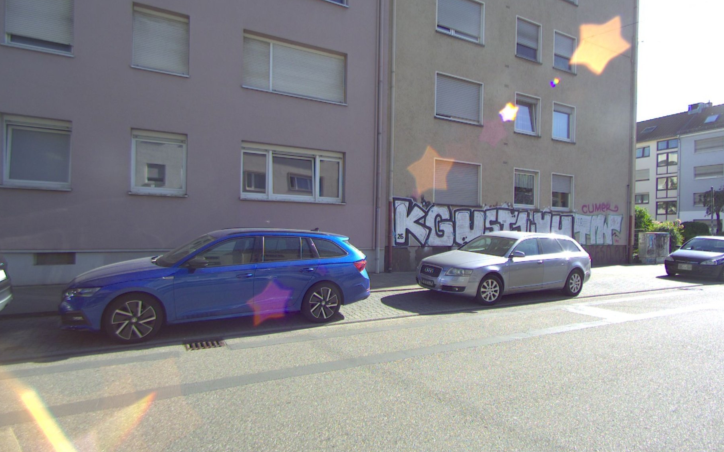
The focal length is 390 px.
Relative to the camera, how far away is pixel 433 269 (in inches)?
323

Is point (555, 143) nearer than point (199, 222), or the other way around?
point (199, 222)

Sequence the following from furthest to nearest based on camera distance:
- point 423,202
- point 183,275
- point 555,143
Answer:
point 555,143 → point 423,202 → point 183,275

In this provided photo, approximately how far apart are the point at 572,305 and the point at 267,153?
8090mm

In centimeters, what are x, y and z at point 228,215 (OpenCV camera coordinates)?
(-336, -26, 1000)

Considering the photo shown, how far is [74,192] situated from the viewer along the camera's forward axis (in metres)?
8.55

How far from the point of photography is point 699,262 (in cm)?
1291

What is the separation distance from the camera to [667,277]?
41.4ft

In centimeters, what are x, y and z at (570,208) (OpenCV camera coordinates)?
(871, -72, 1620)

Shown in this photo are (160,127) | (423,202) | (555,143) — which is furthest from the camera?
(555,143)

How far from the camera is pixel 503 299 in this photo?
8532 mm

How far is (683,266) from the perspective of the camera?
524 inches

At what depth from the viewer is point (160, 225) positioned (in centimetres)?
929

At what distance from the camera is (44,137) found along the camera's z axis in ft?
28.4

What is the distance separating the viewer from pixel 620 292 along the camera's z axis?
968 centimetres

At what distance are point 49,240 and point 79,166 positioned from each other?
1610 mm

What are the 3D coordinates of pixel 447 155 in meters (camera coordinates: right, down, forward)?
(2.89, -2.27, 13.20)

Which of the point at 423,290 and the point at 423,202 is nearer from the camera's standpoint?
the point at 423,290

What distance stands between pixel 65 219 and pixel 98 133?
6.22 ft

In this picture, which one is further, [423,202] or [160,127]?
[423,202]

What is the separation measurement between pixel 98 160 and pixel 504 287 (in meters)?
9.28

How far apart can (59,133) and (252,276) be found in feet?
20.7

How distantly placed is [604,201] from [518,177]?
5.30 meters
